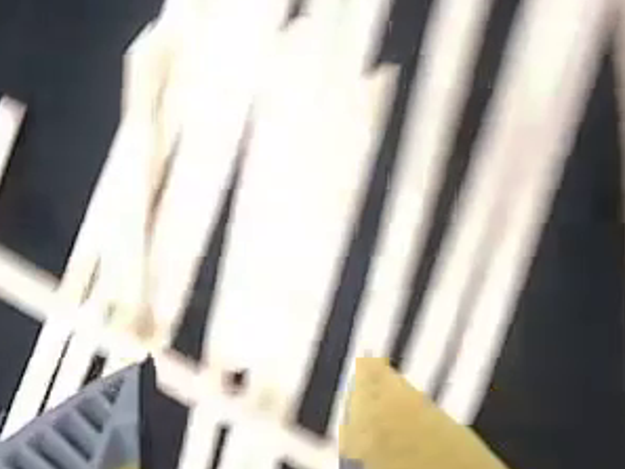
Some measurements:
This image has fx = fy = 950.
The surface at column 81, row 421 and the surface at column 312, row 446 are 10.9 centimeters apart.
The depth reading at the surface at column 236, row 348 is 20.9 centimeters.
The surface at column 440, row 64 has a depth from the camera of 19.7 centimeters.
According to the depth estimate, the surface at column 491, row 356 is 21.6 centimeters from the camera.
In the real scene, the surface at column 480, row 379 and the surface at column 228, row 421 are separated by 5.7 centimeters, point to point.
